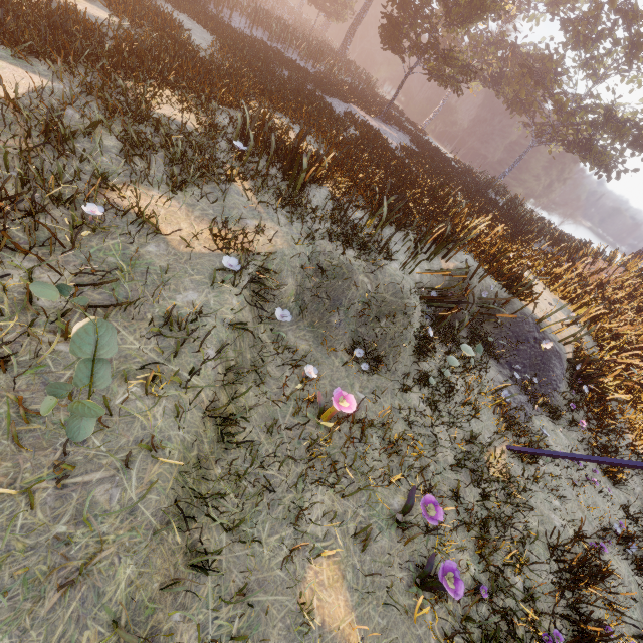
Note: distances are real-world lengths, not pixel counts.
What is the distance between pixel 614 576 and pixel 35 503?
8994 millimetres

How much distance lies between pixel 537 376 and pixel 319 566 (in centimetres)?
867

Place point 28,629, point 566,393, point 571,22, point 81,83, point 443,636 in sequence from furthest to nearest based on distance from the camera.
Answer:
point 571,22 → point 566,393 → point 81,83 → point 443,636 → point 28,629

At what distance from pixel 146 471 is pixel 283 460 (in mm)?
1840

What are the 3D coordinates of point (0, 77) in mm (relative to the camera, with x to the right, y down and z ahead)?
(-4134, -3138, 4141)

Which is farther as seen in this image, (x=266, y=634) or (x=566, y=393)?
(x=566, y=393)

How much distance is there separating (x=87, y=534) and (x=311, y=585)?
250 cm

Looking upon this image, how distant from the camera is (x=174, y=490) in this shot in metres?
2.73

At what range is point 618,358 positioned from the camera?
11.9 metres

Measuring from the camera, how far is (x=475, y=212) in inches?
626

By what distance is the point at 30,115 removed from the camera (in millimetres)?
4574

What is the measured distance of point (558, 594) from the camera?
16.7 ft

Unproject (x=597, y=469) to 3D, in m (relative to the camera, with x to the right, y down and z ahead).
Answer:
(7.04, 3.78, 8.21)

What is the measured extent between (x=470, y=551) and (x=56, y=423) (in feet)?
18.2

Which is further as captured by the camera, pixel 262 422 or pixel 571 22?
pixel 571 22

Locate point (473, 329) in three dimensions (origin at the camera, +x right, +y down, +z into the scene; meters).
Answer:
(4.73, 0.23, 9.99)

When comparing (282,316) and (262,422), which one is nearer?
(262,422)

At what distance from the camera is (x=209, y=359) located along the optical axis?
136 inches

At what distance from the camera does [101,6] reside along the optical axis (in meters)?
9.24

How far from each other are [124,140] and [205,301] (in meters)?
3.11

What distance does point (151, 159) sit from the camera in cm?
546

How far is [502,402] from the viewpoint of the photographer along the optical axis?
26.4 feet

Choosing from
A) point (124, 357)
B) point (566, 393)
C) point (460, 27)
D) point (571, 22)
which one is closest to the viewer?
point (124, 357)
